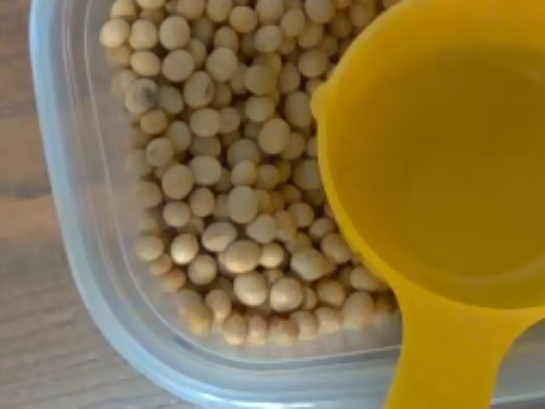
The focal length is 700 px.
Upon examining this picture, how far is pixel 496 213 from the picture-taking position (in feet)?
0.50

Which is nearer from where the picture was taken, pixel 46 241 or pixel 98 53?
pixel 98 53

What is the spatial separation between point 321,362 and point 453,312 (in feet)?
0.10

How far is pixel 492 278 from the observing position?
143mm

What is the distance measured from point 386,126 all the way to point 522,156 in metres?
0.03

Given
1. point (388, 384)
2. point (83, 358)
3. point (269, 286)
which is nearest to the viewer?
point (388, 384)

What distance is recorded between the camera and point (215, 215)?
0.504ft

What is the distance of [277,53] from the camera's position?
0.523ft

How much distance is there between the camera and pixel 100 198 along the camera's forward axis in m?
0.14

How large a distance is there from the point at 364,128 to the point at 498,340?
4.9 centimetres

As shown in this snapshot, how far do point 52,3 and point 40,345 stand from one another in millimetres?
113

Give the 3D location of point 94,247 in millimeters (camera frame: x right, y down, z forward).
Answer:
(-36, 9, 137)

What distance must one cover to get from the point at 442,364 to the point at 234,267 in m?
0.05

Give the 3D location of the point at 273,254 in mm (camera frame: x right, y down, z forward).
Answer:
(0, 11, 154)

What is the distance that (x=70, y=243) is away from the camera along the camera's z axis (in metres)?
0.14

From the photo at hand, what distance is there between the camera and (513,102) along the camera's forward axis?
0.15 meters

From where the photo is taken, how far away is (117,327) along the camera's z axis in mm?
136

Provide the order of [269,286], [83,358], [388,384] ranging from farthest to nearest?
[83,358] > [269,286] > [388,384]

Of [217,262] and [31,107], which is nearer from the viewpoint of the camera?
[217,262]

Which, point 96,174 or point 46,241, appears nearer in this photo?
point 96,174

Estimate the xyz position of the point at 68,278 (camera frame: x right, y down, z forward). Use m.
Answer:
(-0.063, 0.023, 0.210)

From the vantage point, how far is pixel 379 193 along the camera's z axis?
147mm

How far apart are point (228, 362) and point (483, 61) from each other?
81 millimetres
